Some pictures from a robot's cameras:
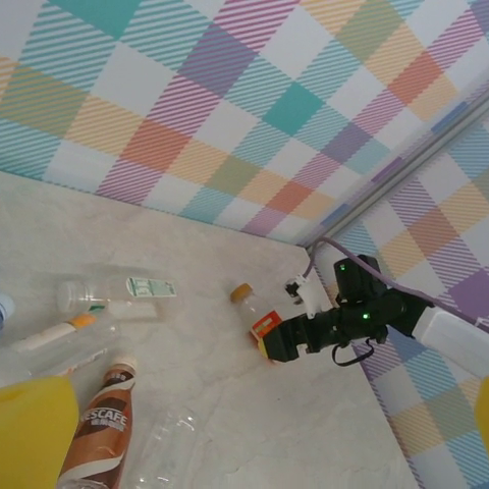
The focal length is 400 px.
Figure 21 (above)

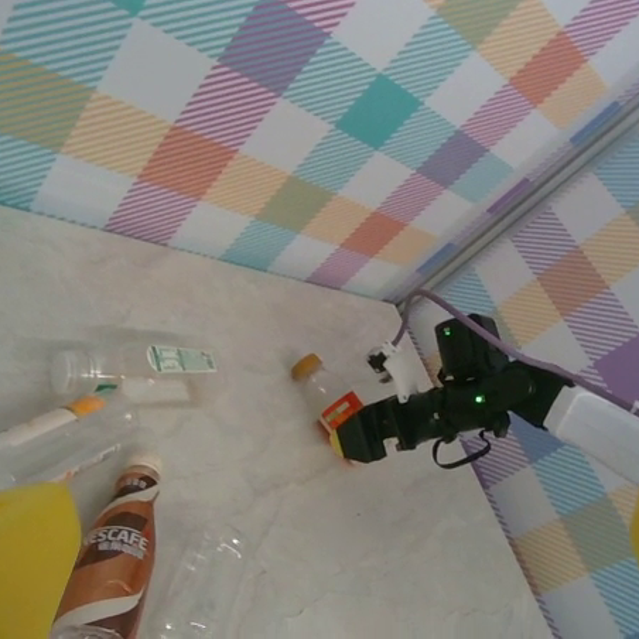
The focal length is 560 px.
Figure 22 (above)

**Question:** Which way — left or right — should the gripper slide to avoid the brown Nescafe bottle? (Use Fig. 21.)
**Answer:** Right.

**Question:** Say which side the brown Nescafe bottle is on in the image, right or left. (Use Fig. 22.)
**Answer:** Left.

